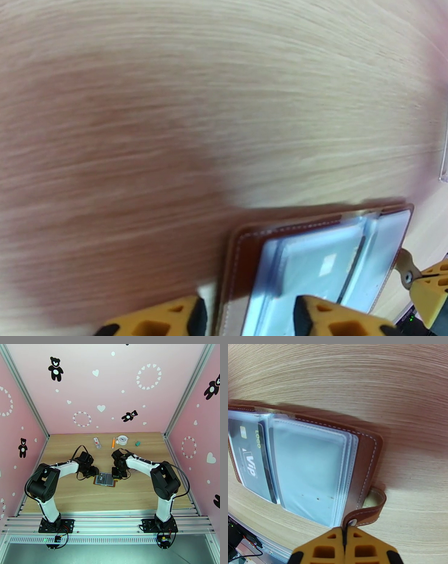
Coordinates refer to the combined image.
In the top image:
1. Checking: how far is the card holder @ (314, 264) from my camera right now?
10.3cm
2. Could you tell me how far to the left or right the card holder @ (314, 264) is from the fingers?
2.8cm to the right
